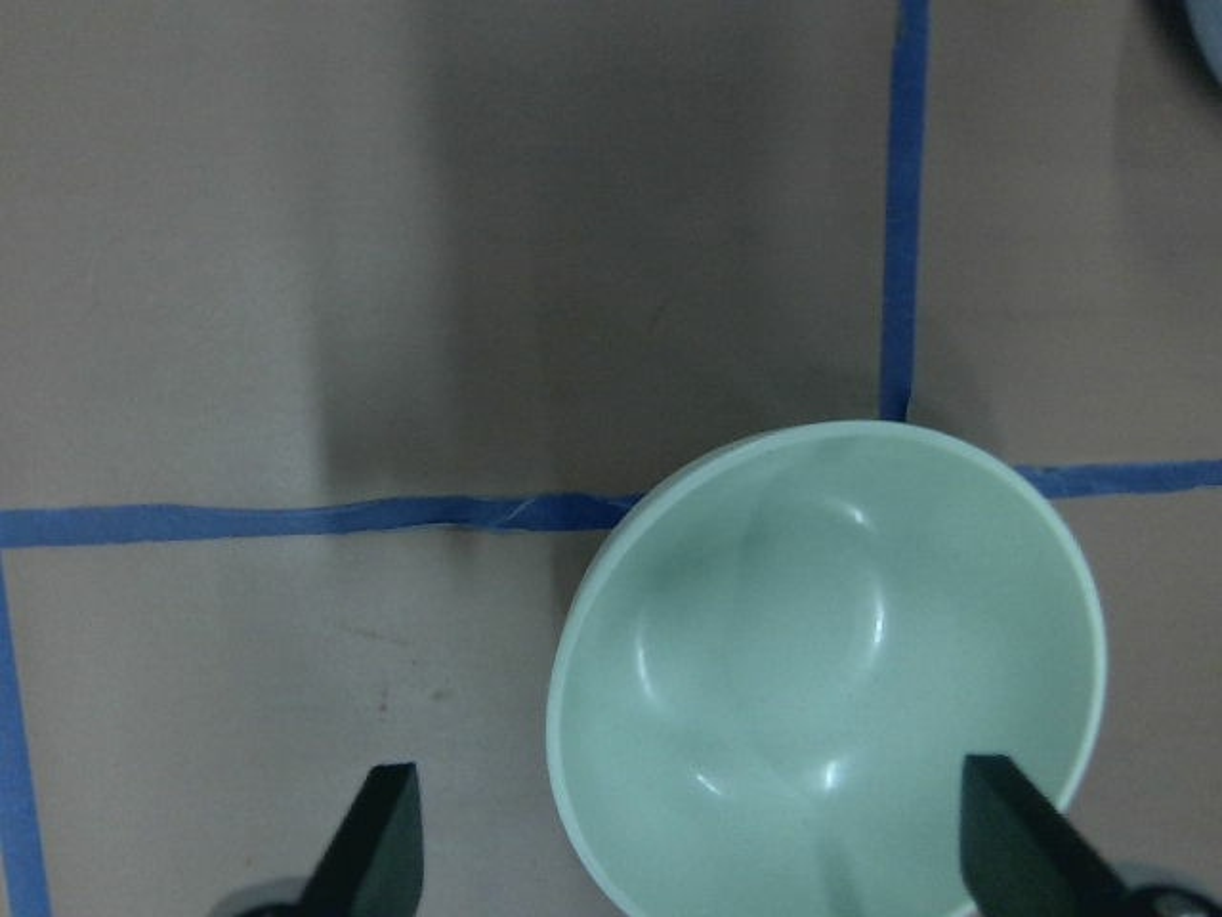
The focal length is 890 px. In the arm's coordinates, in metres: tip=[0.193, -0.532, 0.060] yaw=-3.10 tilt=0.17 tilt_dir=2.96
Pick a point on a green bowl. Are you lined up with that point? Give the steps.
Green bowl: pixel (837, 610)
Spot straight below the gripper: (627, 660)
Offset right in the picture ≈ 0.055 m
Offset up in the picture ≈ 0.008 m
Picture right, in the arm's axes = (cos(yaw), sin(yaw)) = (cos(-3.10), sin(-3.10)) = (-0.999, -0.042)
Picture up, in the arm's axes = (-sin(yaw), cos(yaw)) = (0.042, -0.999)
Move = offset right × picture right + offset up × picture up = 0.055 × (-0.999, -0.042) + 0.008 × (0.042, -0.999) = (-0.055, -0.010) m
Target = tip + move = (0.193, -0.532) + (-0.055, -0.010) = (0.138, -0.542) m
Length of the move = √((-0.055)² + (-0.010)²) = 0.056 m
Lined up (within 0.02 m)? 0.056 ≥ 0.02, so no
